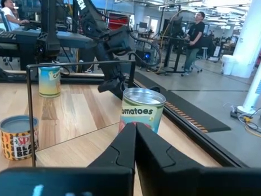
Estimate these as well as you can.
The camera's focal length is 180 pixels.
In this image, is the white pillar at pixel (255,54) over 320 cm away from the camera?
yes
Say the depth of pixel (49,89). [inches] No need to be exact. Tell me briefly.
In camera coordinates, pixel (49,89) has a depth of 22 in.
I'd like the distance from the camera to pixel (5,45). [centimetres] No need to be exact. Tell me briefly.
The range from the camera to pixel (5,45) is 99 cm.
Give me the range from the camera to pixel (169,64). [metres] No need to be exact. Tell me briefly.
Relative to the camera, pixel (169,64) sits at a depth of 5.32 m.
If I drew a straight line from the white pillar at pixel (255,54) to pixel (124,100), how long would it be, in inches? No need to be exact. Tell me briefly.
distance from the white pillar at pixel (255,54) to pixel (124,100) is roughly 219 in
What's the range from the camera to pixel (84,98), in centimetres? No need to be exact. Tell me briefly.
Pixel (84,98) lies at roughly 61 cm from the camera.
